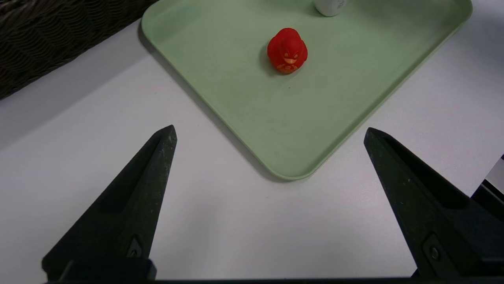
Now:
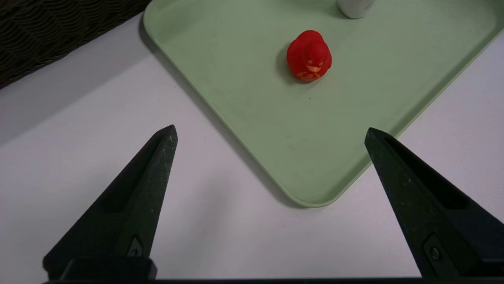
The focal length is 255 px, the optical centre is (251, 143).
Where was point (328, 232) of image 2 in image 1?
[307, 201]
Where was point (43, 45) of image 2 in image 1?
[57, 49]
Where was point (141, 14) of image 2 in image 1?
[140, 19]
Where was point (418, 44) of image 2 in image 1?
[386, 37]
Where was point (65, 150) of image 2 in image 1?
[77, 138]
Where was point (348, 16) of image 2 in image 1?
[323, 14]
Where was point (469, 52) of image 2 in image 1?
[433, 42]
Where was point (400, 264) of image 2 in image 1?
[372, 227]
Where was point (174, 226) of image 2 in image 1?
[173, 199]
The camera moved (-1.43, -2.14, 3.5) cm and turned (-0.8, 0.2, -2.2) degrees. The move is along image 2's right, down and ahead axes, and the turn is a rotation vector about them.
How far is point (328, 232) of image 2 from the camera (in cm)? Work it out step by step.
In image 1: (307, 201)
Lens distortion: small
Without the rotation = (307, 201) rotated by (0.8, -0.2, 2.2) degrees = (304, 199)
Disparity in y = 199 − 232 = -33 px
Pixels from centre = 199 − 143 = 56 px
Depth = (focal length × move down − pixels from centre × move ahead) / disparity = (255 × (-2.14) − 56 × 3.5) / (-33) = (-545.7 − 196) / (-33) = -741.7 / (-33) = 22.5 cm
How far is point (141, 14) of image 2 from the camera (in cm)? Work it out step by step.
In image 1: (140, 19)
Lens distortion: small
Without the rotation = (140, 19) rotated by (0.8, -0.2, 2.2) degrees = (143, 10)
Disparity in y = 10 − 14 = -4 px, too small to triangulate
Depth ≈ 27.2 cm
